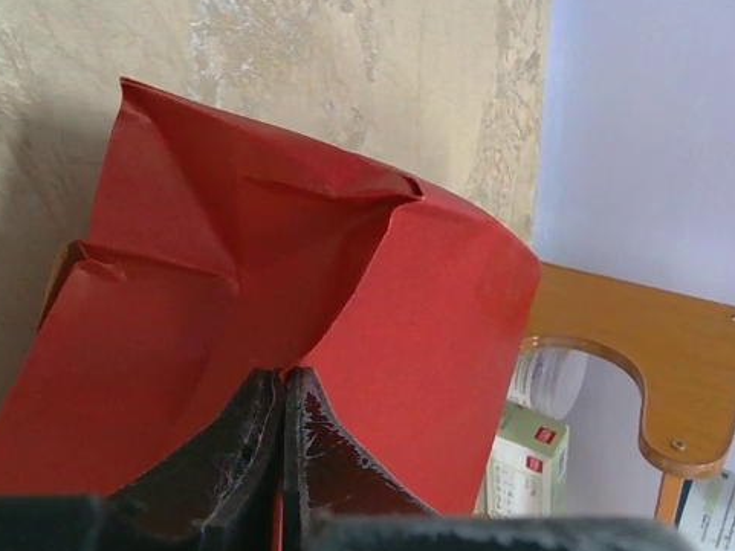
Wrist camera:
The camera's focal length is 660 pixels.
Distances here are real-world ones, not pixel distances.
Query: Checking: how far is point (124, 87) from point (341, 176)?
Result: about 68 millimetres
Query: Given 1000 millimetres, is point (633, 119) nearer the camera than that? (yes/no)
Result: yes
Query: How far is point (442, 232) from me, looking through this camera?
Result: about 194 millimetres
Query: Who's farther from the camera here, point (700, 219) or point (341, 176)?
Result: point (700, 219)
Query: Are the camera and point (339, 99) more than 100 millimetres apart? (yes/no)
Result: yes
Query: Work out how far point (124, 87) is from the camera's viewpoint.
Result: about 178 millimetres
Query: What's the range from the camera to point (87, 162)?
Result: about 203 millimetres
